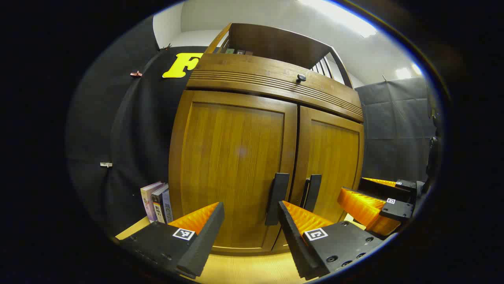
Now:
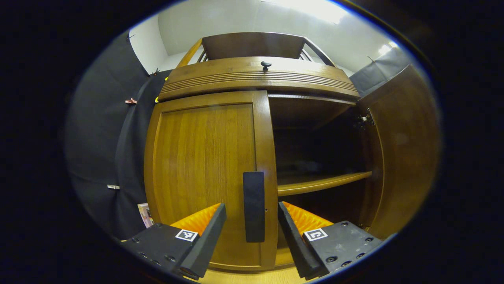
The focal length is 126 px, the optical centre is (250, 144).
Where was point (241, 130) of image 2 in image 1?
[273, 137]
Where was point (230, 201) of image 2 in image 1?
[255, 194]
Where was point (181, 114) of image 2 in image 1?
[216, 109]
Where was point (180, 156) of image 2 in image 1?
[214, 152]
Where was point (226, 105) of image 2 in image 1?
[262, 111]
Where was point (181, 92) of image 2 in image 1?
[216, 85]
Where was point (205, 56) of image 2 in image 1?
[227, 42]
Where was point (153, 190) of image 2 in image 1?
[179, 180]
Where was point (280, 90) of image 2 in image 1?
[307, 106]
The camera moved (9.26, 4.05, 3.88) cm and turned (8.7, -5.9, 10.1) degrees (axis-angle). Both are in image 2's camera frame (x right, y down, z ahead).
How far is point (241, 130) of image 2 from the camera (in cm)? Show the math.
Match in image 1: (273, 137)
Lens distortion: small
Corrected for the turn = (273, 137) rotated by (-8.7, 5.9, -10.1) degrees = (287, 151)
Disparity in x = 287 - 241 = 46 px
Pixels from centre = 287 - 250 = 37 px
Depth = (focal length * move right - pixels from centre * move ahead) / disparity = (126 * 9.26 - 37 * 3.88) / 46 = (1166.76 - 143.56) / 46 = 1023.2 / 46 = 22.2 cm
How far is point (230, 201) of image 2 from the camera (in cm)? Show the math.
Match in image 1: (255, 194)
Lens distortion: too large to triangulate
Depth ~ 19.3 cm
